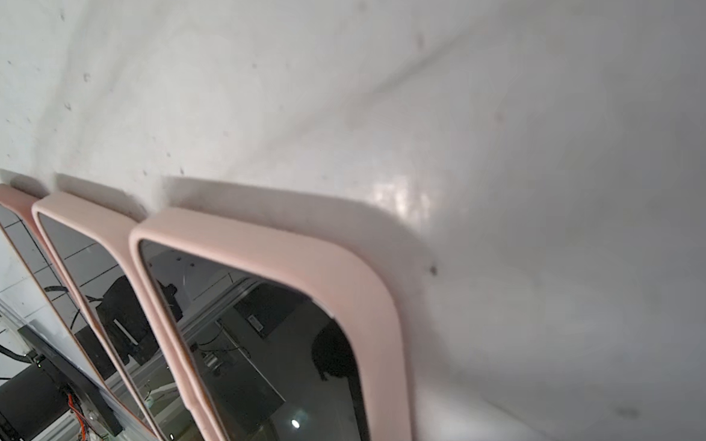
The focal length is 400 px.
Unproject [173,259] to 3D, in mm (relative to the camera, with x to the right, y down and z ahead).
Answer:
(-42, 9, 92)

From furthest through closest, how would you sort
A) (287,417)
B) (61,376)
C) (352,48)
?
(61,376)
(287,417)
(352,48)

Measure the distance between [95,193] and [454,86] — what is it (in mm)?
122

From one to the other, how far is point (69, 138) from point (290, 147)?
0.296ft

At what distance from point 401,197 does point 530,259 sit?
0.063 ft

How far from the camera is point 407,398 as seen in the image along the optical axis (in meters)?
0.08

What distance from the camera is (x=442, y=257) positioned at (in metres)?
0.06

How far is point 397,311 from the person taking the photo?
7.4 centimetres

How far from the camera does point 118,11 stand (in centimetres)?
7.7

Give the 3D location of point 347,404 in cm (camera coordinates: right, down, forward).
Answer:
(-0.1, 3.5, 7.9)

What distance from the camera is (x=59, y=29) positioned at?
9.2cm

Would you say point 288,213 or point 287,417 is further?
point 287,417

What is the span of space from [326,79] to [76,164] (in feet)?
0.35

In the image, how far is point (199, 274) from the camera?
87 mm

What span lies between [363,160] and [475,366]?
0.04 m

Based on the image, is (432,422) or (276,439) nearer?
(432,422)

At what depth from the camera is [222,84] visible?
71mm

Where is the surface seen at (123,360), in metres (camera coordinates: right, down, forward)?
(-0.108, 0.061, 0.176)

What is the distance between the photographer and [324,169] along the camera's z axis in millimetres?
67

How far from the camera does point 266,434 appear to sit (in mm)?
112

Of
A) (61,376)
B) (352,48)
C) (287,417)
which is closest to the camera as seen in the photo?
(352,48)

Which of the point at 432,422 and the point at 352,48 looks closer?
the point at 352,48

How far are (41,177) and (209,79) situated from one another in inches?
4.87
